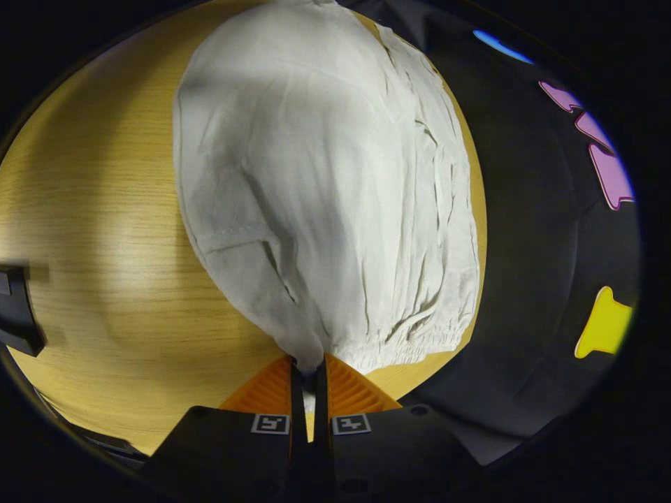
[request] Compute the depth of point column 155, row 249 in camera coordinates. I need it in centimeters. Answer in JSON.
[reply] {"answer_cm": 9.4}
[request] What depth would a depth sensor at the camera report for point column 142, row 280? I need it in centimeters. Answer in JSON.
[reply] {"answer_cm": 9.0}
[request] In terms of distance to the camera, which is greater: point column 355, row 321 or point column 169, row 377? Answer in JSON.
[reply] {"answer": "point column 355, row 321"}
[request] What's the depth to point column 149, row 201? I need it in centimeters. Answer in JSON.
[reply] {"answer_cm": 9.0}
[request] What distance separates point column 312, row 273 from the camera? I need it in centimeters. Answer in JSON.
[reply] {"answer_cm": 14.2}
